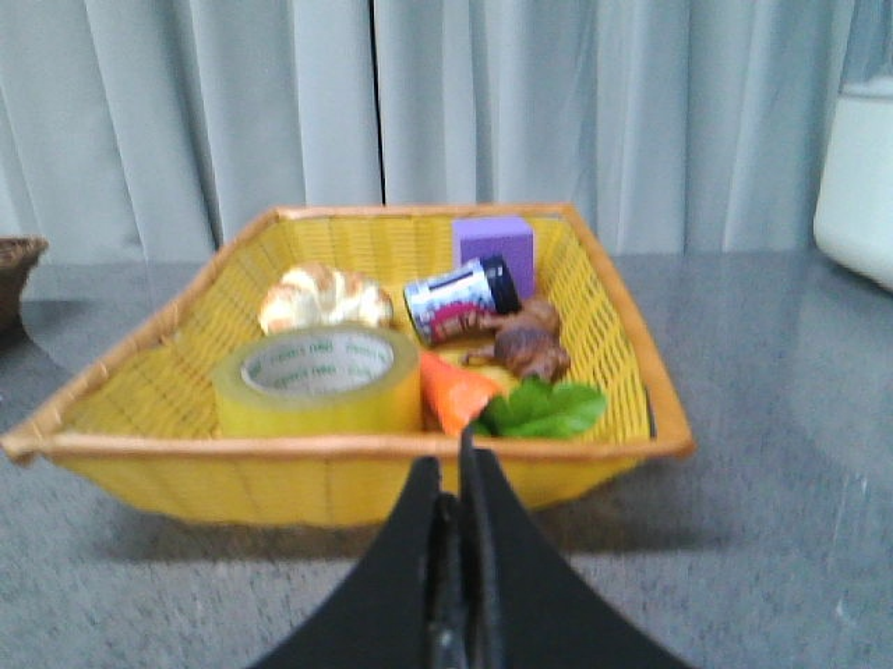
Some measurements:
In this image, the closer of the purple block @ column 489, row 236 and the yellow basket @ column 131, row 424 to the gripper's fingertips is the yellow basket.
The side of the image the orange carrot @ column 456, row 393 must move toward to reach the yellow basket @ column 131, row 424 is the left.
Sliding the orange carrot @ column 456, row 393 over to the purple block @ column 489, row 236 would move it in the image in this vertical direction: up.
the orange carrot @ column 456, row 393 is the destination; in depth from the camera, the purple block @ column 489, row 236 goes closer
